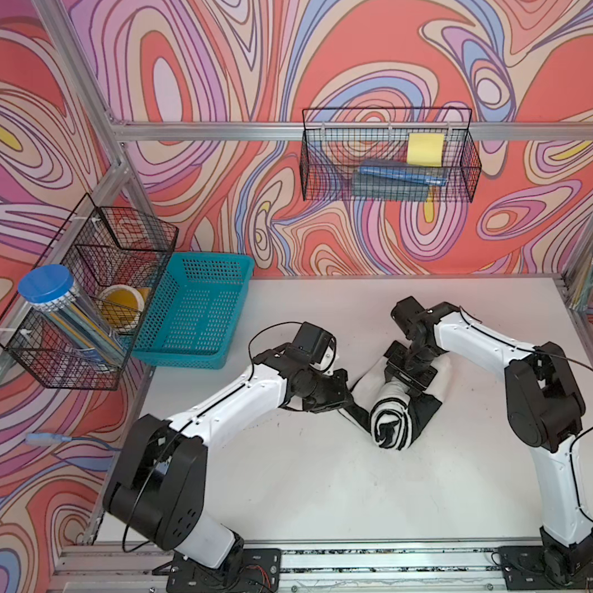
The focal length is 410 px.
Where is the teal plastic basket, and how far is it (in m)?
(191, 319), 1.129 m
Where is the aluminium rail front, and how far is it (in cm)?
(404, 572), 76.0 cm
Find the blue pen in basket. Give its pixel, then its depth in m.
(388, 172), 0.894 m
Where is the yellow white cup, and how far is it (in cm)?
(122, 308), 71.6 cm
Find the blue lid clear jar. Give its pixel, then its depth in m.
(49, 289), 0.574 m
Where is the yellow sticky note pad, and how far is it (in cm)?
(423, 149), 90.9 cm
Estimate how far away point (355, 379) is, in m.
0.99
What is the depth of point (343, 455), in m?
0.89
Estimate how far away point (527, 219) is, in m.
1.12
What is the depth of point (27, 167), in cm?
69.8
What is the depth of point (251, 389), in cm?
56.8
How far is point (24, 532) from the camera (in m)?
0.69
